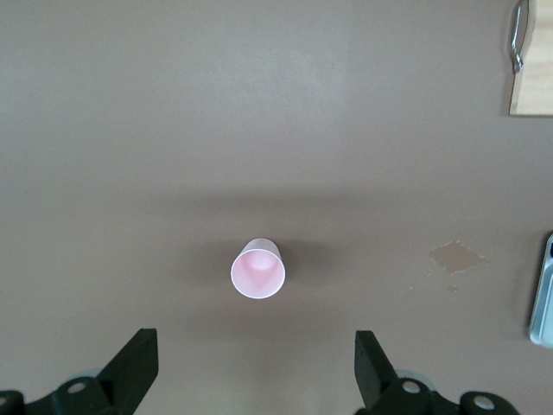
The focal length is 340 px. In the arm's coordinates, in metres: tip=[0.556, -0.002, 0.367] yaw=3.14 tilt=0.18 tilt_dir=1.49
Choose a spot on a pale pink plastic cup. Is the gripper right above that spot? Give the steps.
Pale pink plastic cup: at (257, 272)
Where the gripper would land: (275, 188)
Error right in the picture: about -0.031 m
Error up in the picture: about -0.132 m
Picture right, in the arm's axes = (cos(yaw), sin(yaw)) = (cos(3.14), sin(3.14)) = (-1.000, 0.002)
Picture up, in the arm's axes = (-sin(yaw), cos(yaw)) = (-0.002, -1.000)
Move = error right * picture right + error up * picture up = -0.031 * (-1.000, 0.002) + (-0.132) * (-0.002, -1.000) = (0.031, 0.132) m
Goal = tip + move = (0.556, -0.002) + (0.031, 0.132) = (0.587, 0.130) m
Length of the move = sqrt(0.031^2 + 0.132^2) = 0.136 m
Lined up (within 0.02 m)? 0.136 >= 0.02, so no
